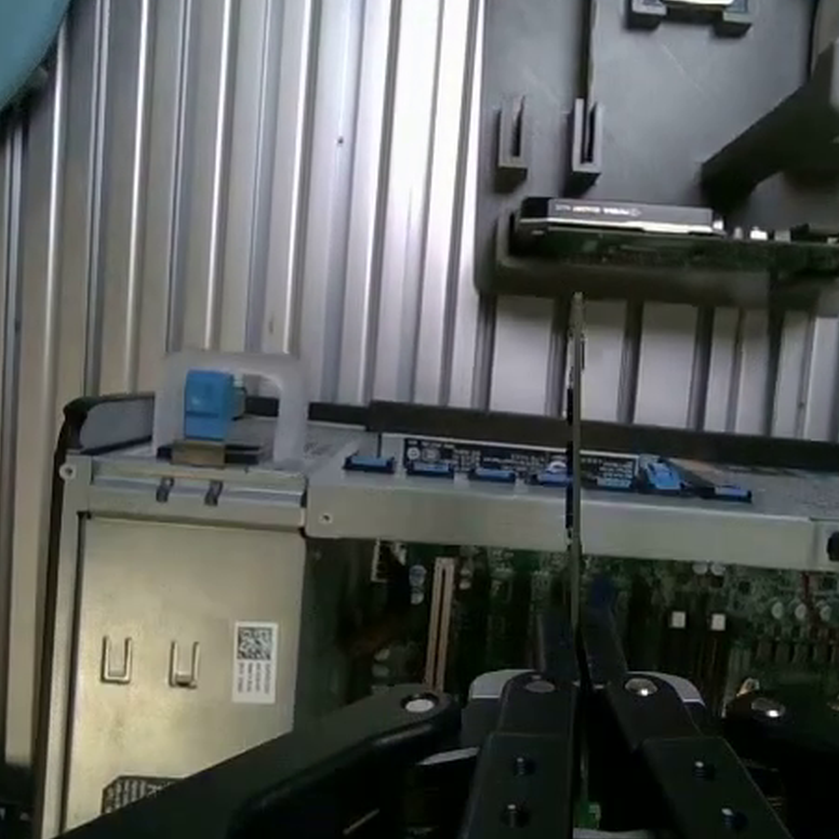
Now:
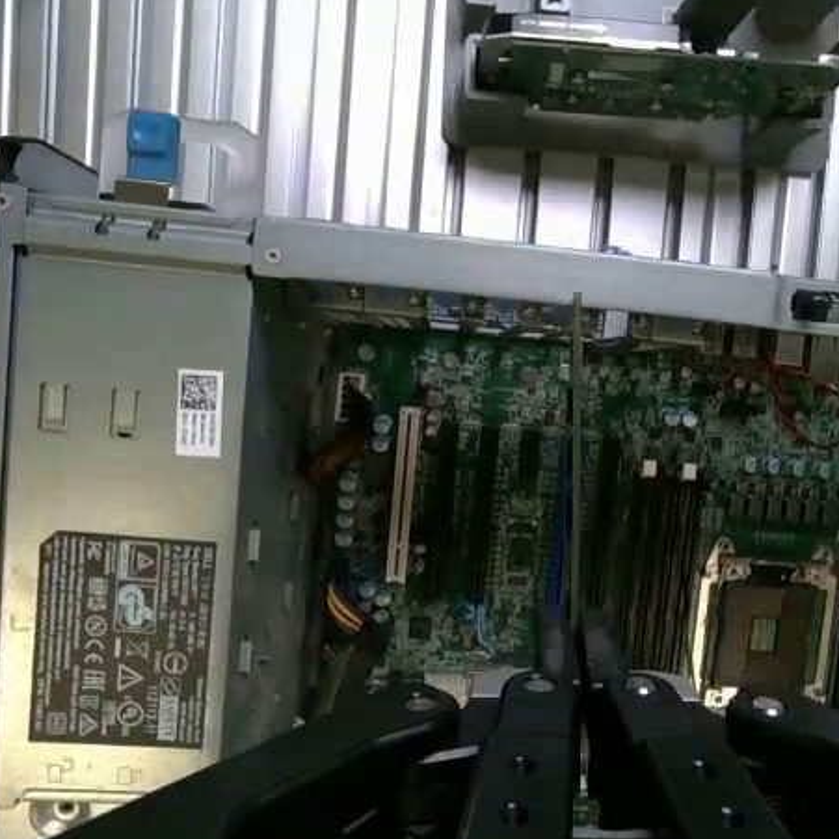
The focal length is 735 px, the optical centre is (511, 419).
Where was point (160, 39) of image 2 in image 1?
[199, 197]
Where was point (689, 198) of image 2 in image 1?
[717, 336]
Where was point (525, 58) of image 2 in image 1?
[559, 235]
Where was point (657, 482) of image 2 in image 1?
[685, 632]
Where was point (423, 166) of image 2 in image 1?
[455, 316]
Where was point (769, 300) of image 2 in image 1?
[806, 542]
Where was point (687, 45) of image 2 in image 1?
[718, 225]
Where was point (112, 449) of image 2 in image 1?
[171, 697]
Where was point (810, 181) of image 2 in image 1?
[837, 320]
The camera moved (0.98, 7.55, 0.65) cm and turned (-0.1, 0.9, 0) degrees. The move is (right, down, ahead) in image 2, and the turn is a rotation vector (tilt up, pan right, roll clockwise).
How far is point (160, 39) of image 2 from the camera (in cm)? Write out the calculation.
Match in image 1: (199, 197)
Lens distortion: small
Without the rotation = (199, 197) rotated by (0.1, -0.9, 0) degrees = (185, 194)
Disparity in y = 194 - 39 = 155 px
Pixels from centre = 194 - 419 = -225 px
Depth = (focal length * move down - pixels from centre * move ahead) / disparity = (735 * 7.55 - (-225) * 0.65) / 155 = (5549.25 - (-146.25)) / 155 = 5695.5 / 155 = 36.7 cm
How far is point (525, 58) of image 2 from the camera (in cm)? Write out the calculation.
Match in image 1: (559, 235)
Lens distortion: small
Without the rotation = (559, 235) rotated by (0.1, -0.9, 0) degrees = (547, 234)
Disparity in y = 234 - 58 = 176 px
Pixels from centre = 234 - 419 = -185 px
Depth = (focal length * move down - pixels from centre * move ahead) / disparity = (735 * 7.55 - (-185) * 0.65) / 176 = (5549.25 - (-120.25)) / 176 = 5669.5 / 176 = 32.2 cm
